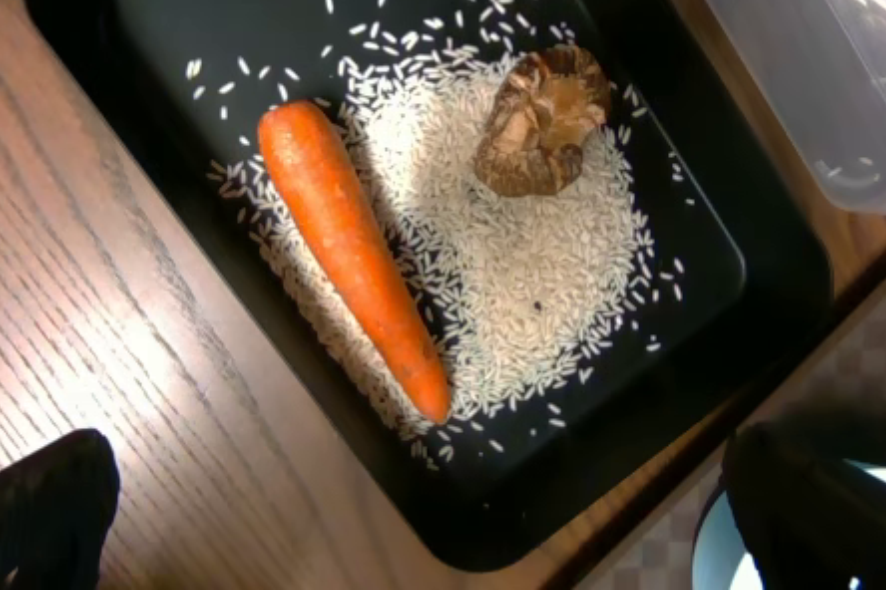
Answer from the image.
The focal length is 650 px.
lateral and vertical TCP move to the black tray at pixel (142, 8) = Left by 0.107 meters and up by 0.041 meters
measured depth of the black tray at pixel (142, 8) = 0.245 meters
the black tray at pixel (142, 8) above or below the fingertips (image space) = Above
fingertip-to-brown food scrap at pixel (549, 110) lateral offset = Right by 0.048 meters
